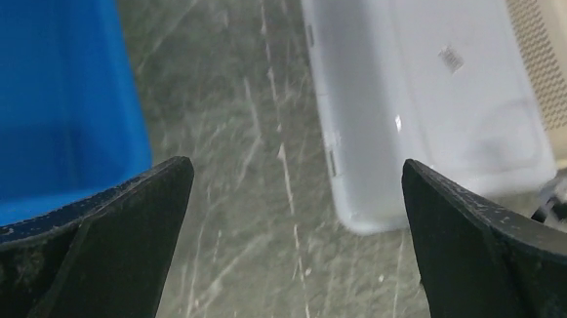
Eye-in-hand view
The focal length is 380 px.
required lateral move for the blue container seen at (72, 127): Left.
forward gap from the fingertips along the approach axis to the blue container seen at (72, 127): 17 cm.
